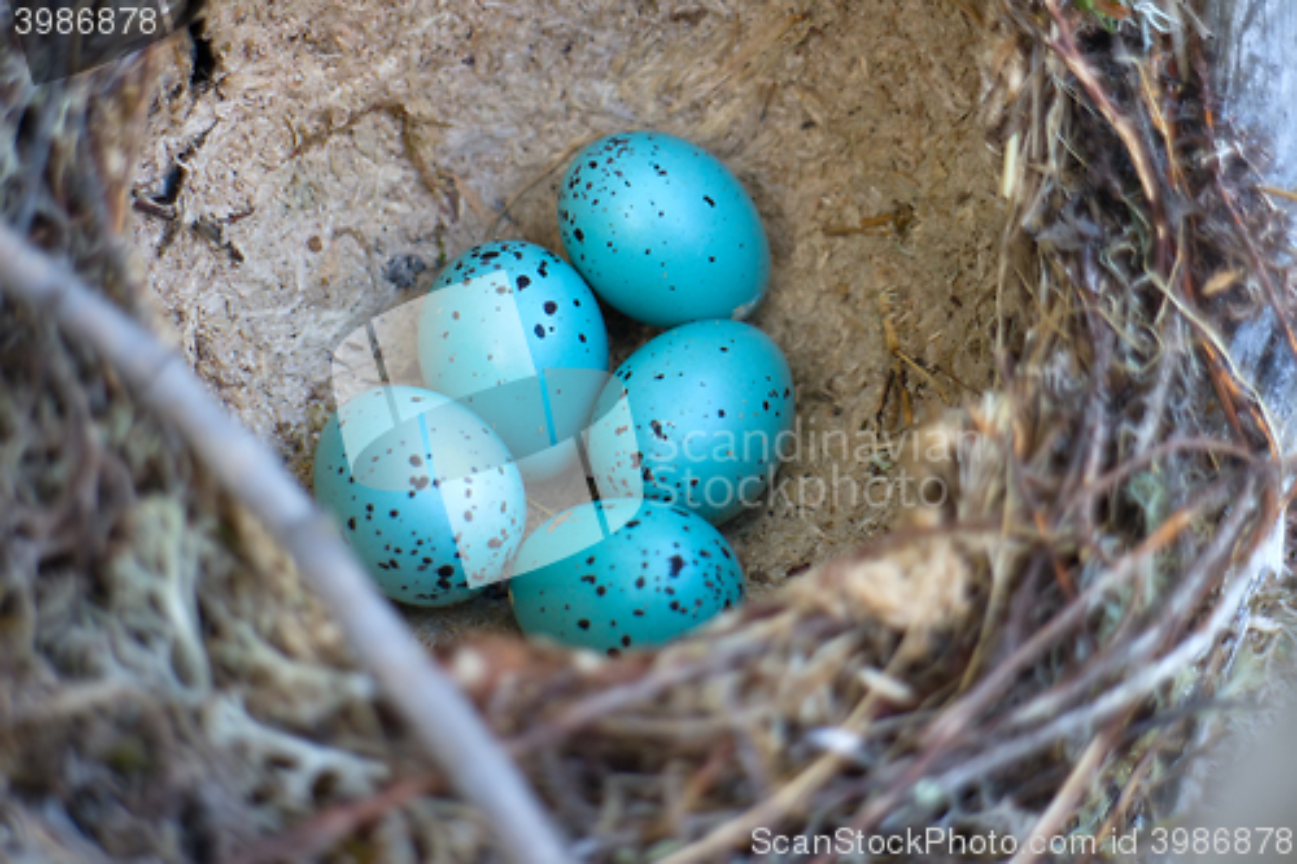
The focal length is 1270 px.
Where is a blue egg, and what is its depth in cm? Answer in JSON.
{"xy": [623, 574], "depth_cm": 13.3}
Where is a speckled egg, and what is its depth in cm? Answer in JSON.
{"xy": [517, 348], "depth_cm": 14.7}
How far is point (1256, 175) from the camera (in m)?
0.125
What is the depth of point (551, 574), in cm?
13.7
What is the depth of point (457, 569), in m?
0.138
